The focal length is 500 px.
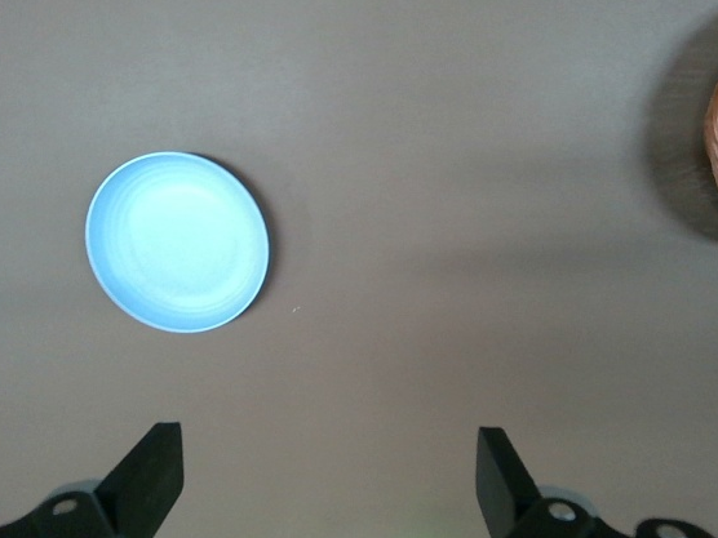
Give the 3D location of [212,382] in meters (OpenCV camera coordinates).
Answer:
(-0.178, 0.138, 0.608)

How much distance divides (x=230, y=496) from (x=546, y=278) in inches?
19.01

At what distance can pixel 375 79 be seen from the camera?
0.51 metres

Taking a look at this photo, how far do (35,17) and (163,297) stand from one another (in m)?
0.31

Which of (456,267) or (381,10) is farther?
(456,267)

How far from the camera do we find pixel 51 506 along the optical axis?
0.10 metres

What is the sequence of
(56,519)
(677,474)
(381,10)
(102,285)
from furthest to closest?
(677,474) → (102,285) → (381,10) → (56,519)

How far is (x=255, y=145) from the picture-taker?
20.89 inches

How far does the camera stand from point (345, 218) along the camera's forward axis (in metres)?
0.55

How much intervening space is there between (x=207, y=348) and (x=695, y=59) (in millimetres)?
608

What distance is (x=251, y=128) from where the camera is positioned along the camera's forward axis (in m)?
0.53

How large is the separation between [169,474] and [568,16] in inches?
20.83

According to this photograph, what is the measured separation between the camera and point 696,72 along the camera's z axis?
0.49 metres

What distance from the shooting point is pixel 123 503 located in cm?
11.5

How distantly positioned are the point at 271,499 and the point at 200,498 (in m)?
0.09

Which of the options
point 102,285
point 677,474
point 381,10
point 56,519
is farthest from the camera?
point 677,474

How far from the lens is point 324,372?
59.8cm

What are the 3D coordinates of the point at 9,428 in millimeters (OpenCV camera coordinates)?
(-446, 204, 636)

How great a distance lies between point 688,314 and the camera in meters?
0.56

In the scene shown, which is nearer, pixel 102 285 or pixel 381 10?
pixel 381 10

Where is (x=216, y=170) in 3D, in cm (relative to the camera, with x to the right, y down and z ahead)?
(-14.8, -10.2, 52.0)

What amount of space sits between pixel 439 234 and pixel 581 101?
197mm

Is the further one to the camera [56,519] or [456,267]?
[456,267]
